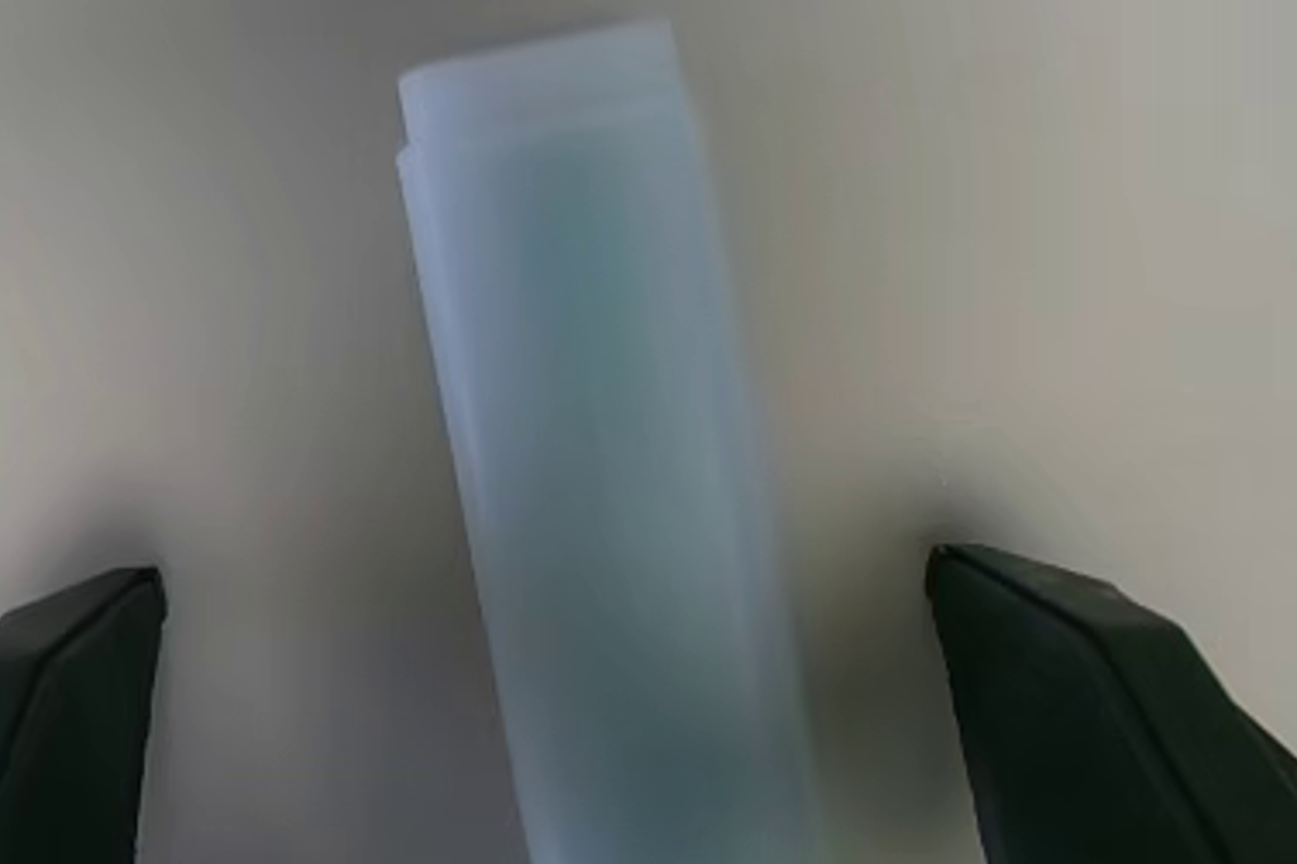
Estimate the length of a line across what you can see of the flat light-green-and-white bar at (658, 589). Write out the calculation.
True size ≈ 2.6 cm
Endpoints: (486, 622), (776, 567)
Size in pixels = √((776 − 486)² + (622 − 567)²) = 295 px
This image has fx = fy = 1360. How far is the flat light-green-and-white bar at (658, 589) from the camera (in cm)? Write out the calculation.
Distance = focal length × true size / size in pixels = 1360 × 2.6 / 295 = 12.0 cm
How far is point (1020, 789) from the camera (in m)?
0.10
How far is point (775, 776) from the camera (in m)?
0.12
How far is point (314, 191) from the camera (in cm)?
11.6
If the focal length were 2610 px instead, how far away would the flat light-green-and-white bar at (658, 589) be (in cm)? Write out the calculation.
Distance = focal length × true size / size in pixels = 2610 × 2.6 / 295 = 23.0 cm
